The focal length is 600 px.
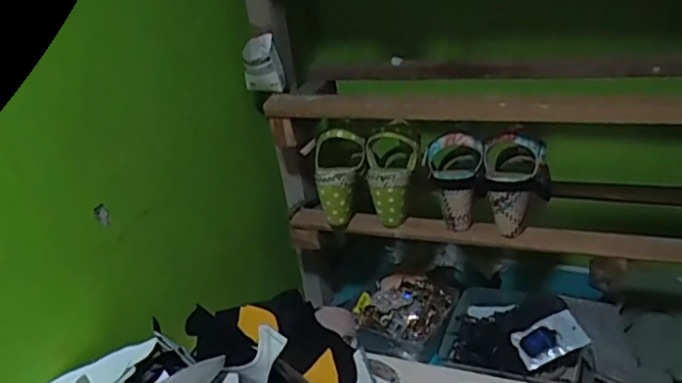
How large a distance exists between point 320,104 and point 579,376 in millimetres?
524

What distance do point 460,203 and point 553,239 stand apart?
13.3 cm

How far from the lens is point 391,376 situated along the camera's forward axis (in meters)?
0.740

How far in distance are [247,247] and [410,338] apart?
0.303 meters

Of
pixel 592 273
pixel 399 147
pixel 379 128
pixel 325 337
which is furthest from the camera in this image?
pixel 592 273

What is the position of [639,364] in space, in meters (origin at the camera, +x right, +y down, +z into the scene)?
(0.441, 0.256, 0.894)

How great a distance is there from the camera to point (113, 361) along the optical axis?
630 mm

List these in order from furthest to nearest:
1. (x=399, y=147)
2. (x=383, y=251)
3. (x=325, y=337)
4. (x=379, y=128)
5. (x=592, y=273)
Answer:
1. (x=383, y=251)
2. (x=592, y=273)
3. (x=399, y=147)
4. (x=379, y=128)
5. (x=325, y=337)

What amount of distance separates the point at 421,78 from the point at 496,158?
0.555ft

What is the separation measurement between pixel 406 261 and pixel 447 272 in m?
0.098

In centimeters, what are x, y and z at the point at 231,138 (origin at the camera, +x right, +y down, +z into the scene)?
(-16.5, -8.0, 90.6)

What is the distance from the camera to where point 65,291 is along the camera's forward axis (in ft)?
2.099

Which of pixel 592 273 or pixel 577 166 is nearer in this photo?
pixel 577 166

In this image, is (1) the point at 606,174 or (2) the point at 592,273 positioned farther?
(2) the point at 592,273

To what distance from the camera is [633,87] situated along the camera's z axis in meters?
0.782

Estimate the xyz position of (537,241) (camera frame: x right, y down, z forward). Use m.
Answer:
(0.267, 0.068, 0.820)

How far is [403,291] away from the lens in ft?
3.422

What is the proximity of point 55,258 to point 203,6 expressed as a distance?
373 mm

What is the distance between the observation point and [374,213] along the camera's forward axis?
0.905 metres

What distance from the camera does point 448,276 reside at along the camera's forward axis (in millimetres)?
1149

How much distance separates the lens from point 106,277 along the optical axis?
696mm

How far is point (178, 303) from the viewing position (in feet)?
2.782
